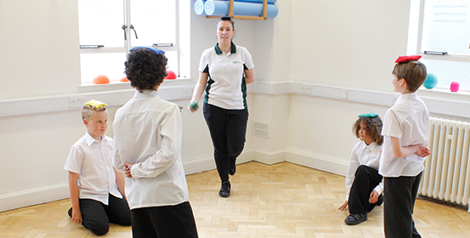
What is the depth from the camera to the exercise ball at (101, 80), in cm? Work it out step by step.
Opposite edges: (92, 81), (110, 80)
Real size across the view ≈ 15.2 cm
Apparent size = √((110 - 92)² + (81 - 80)²) = 18 px
Focal length ≈ 460 px
Depth = focal length · real size / apparent size = 460 · 15.2 / 18 = 388.4 cm
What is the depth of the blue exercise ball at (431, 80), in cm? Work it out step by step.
Opposite edges: (434, 74), (427, 88)
Real size across the view ≈ 13.8 cm
Apparent size = √((434 - 427)² + (88 - 74)²) = 16 px
Depth = focal length · real size / apparent size = 460 · 13.8 / 16 = 396.8 cm
